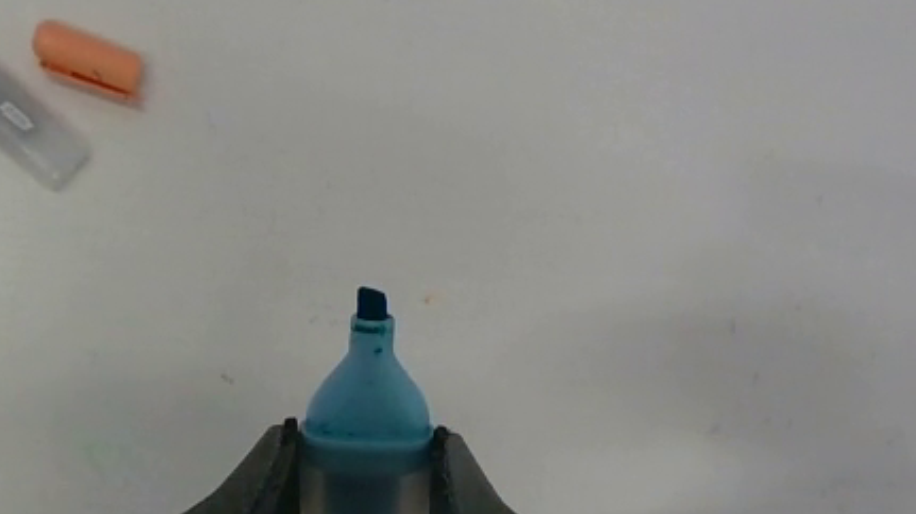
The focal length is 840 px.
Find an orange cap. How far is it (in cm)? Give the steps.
Position in the image: (90, 62)
Opposite edges: (79, 85), (98, 37)
Size in the image = √((98 - 79)² + (85 - 37)²) = 52 px
Physical size ≈ 2.0 cm
Distance from the camera = focal length × physical size / size in the image = 840 × 2.0 / 52 = 32.3 cm
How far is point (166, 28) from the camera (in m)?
0.358
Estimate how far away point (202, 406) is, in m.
0.367
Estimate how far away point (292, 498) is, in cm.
12.1
